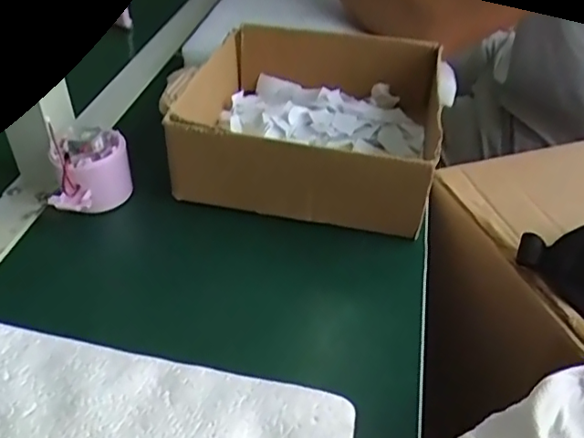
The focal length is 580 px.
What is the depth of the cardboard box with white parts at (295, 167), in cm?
49.6
